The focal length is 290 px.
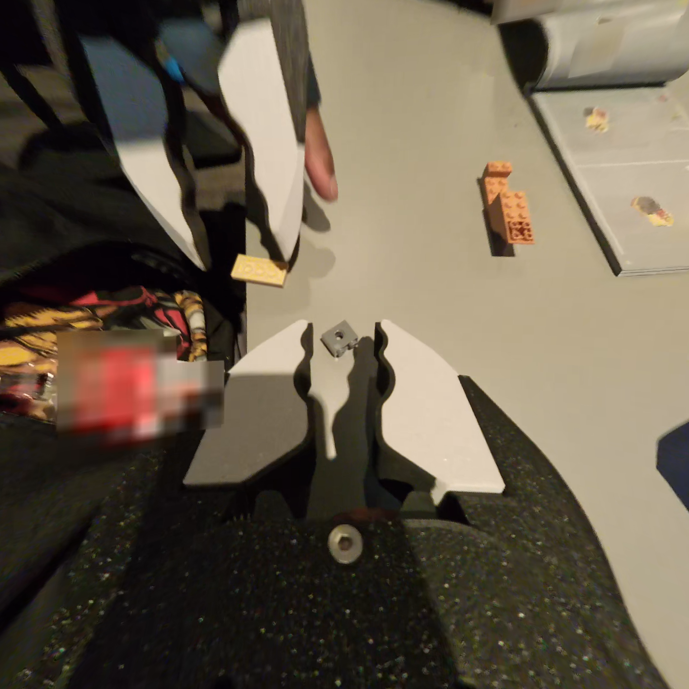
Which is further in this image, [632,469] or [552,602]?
[632,469]

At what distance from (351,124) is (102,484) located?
299mm

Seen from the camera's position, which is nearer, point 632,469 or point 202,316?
point 632,469

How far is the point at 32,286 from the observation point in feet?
0.55

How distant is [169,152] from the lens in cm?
13.1

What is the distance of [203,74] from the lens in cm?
14.2

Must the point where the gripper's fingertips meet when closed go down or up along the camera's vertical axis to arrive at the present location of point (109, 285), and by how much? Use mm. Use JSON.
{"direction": "up", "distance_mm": 33}

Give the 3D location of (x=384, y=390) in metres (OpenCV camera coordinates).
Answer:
(0.014, 0.017, 0.104)

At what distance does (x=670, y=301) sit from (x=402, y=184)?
7.52 inches

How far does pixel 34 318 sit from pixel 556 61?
41.3 cm

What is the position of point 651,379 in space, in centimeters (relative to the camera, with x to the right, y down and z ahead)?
(17.6, 2.0, 16.5)

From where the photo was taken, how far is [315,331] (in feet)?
0.56

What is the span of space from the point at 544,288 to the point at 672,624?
0.555ft

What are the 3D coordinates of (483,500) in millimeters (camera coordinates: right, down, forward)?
(29, 33, 61)

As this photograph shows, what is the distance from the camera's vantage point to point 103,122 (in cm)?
12.4

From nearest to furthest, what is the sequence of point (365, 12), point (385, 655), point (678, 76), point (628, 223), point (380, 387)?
1. point (385, 655)
2. point (380, 387)
3. point (628, 223)
4. point (678, 76)
5. point (365, 12)

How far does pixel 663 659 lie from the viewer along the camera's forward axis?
0.12 m

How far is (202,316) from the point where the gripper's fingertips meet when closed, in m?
0.16

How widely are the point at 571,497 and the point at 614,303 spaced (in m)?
0.18

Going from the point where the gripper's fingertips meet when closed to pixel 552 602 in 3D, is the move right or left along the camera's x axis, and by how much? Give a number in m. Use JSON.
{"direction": "right", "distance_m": 0.032}

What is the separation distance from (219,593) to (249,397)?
0.05 metres

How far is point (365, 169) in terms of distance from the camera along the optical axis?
0.22 meters

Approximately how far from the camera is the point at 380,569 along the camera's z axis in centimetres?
4.7

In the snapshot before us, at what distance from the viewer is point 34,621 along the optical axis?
5.35 inches

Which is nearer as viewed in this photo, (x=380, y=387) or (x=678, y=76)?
(x=380, y=387)

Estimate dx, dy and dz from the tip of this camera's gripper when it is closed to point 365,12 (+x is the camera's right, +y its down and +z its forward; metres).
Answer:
(0.022, -0.332, 0.154)

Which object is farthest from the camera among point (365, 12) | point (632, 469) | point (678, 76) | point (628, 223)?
point (365, 12)
